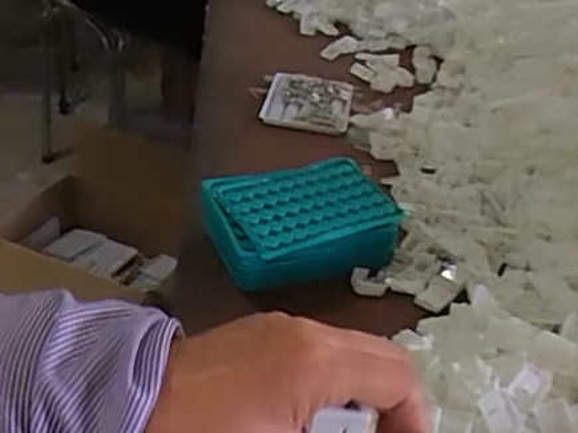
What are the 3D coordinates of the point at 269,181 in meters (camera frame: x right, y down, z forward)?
(-0.016, -0.029, 0.623)

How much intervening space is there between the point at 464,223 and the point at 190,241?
1028 millimetres

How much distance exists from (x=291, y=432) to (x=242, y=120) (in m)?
0.576

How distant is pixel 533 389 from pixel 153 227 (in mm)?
1324

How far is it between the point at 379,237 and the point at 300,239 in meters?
0.071

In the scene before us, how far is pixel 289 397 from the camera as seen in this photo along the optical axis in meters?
0.315

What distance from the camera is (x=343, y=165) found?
648 millimetres

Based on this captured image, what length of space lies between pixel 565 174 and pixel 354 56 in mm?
434

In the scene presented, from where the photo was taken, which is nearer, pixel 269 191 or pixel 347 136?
pixel 269 191

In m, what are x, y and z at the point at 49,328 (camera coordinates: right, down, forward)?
(-0.104, 0.049, 0.333)

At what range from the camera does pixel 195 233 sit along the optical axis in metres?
1.610

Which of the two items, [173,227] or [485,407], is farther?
[173,227]

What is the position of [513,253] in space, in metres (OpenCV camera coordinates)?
(0.192, 0.031, 0.652)

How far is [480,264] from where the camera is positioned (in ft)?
2.022

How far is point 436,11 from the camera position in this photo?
3.776 feet

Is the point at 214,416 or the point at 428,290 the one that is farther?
the point at 428,290

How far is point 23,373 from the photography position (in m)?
0.327

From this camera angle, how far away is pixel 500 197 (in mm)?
707

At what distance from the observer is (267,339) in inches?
13.51

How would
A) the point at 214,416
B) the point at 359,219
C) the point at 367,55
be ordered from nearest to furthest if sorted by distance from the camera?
the point at 214,416
the point at 359,219
the point at 367,55

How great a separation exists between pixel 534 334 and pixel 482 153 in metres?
0.321

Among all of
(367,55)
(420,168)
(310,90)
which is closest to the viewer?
(420,168)

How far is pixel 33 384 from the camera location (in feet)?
1.053
